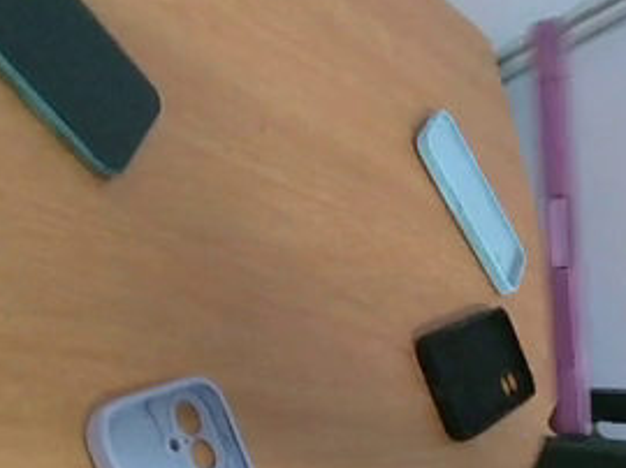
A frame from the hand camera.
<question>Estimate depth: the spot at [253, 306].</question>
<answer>46cm.</answer>
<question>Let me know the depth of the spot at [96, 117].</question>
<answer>41cm.</answer>
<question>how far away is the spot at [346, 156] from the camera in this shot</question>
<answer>61cm.</answer>
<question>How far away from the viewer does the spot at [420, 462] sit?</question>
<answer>54cm.</answer>
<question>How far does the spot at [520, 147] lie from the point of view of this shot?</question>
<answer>93cm.</answer>
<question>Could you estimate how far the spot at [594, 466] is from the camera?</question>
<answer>21cm.</answer>
